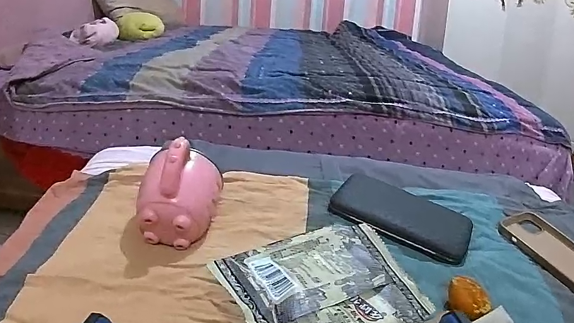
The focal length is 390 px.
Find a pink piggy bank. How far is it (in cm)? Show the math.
Location: (180, 186)
Edges: (165, 244), (190, 150)
Size in pixels = sqrt((190 - 165)^2 + (244 - 150)^2) = 97 px
True size: about 8.7 cm
Depth = focal length * true size / size in pixels = 390 * 8.7 / 97 = 35.0 cm
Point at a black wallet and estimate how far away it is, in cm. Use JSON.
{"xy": [405, 217], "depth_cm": 39.1}
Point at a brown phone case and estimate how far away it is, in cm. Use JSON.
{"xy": [569, 263], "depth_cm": 34.4}
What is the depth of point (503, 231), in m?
0.40
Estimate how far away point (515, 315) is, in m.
0.29
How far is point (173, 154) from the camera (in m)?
0.31
